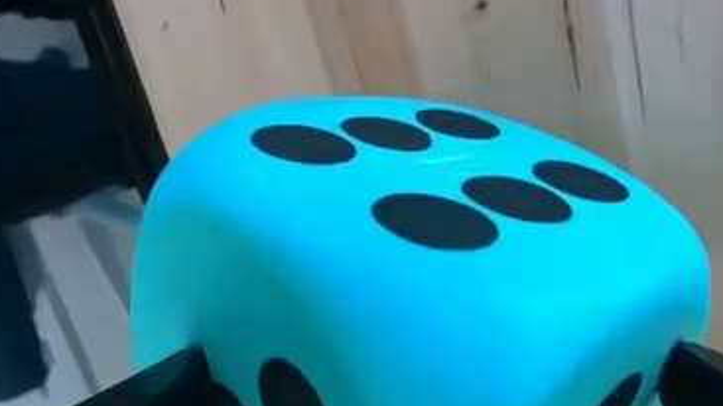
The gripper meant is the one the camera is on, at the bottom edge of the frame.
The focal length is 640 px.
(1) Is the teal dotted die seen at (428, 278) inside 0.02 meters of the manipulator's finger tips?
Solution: no
